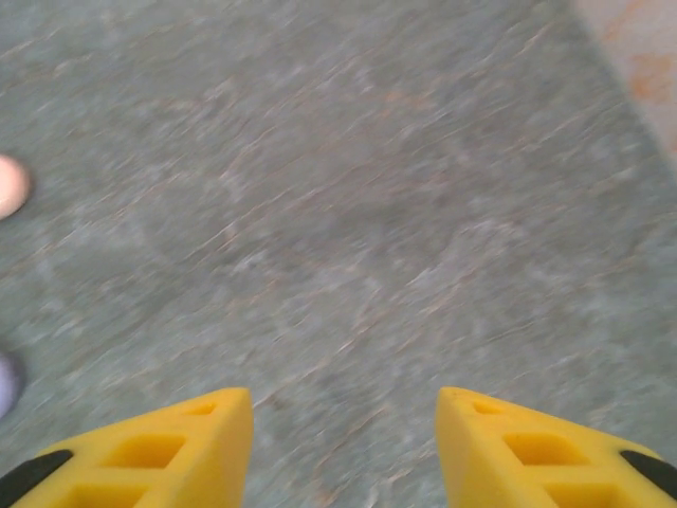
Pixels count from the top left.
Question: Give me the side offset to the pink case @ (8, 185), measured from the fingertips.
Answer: left by 24.4cm

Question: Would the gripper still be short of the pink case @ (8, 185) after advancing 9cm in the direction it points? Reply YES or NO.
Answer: YES

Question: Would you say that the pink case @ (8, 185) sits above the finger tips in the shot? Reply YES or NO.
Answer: YES

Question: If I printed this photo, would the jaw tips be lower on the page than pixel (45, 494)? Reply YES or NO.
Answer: NO

